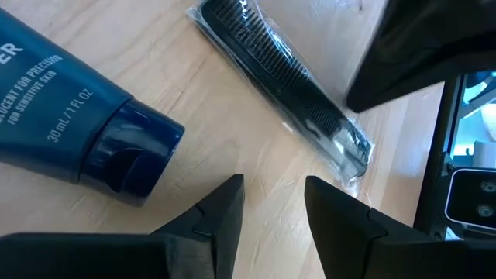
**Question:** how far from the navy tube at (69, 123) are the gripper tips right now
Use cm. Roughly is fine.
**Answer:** 8 cm.

